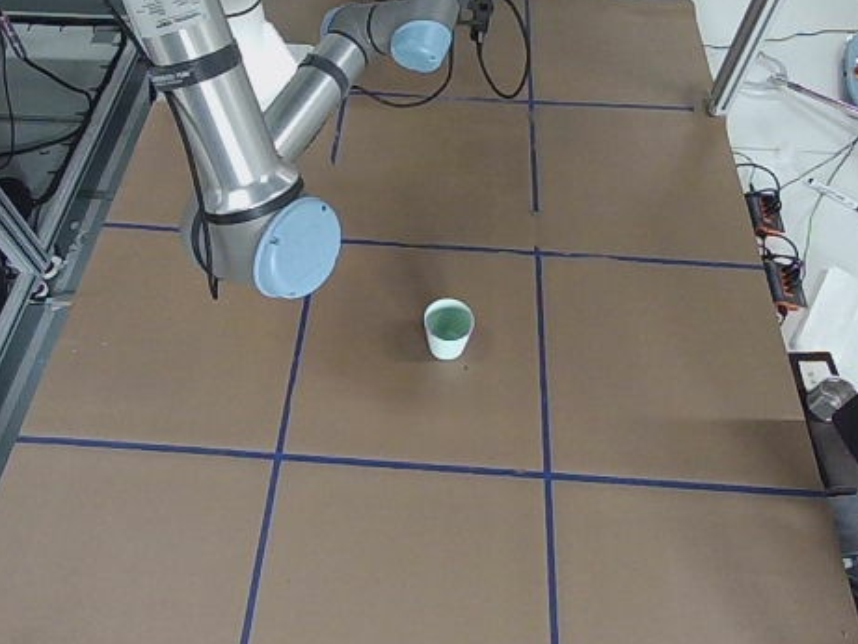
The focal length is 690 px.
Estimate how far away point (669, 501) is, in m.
0.985
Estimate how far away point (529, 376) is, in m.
1.096
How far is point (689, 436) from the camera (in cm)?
103.9
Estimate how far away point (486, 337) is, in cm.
114.1
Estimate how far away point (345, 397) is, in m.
1.078
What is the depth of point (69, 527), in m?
0.964
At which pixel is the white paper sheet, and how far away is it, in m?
(832, 321), 1.262 m
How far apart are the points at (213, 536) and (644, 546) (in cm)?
59.9
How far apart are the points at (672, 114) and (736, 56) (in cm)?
17.0
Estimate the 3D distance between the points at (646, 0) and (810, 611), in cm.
134.5
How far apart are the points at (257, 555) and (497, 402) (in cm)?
41.2
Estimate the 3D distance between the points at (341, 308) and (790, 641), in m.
0.785
